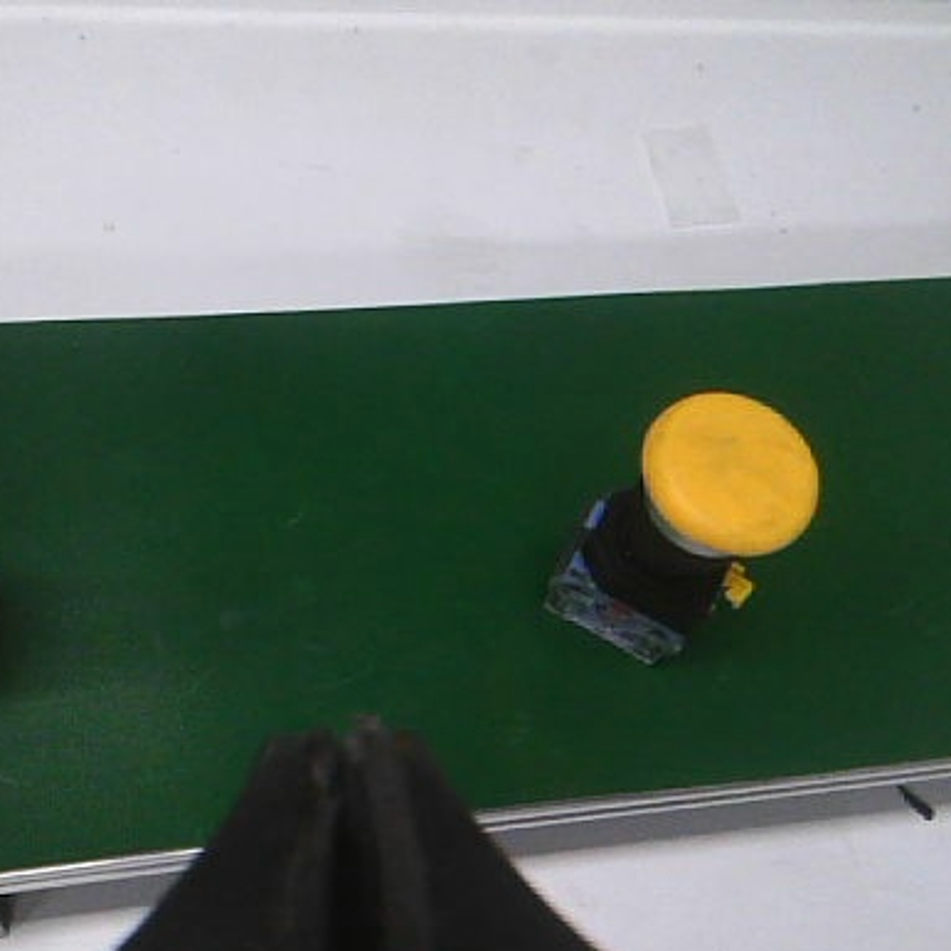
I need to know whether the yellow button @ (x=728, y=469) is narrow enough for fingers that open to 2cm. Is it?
no
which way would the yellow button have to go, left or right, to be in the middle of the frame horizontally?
left
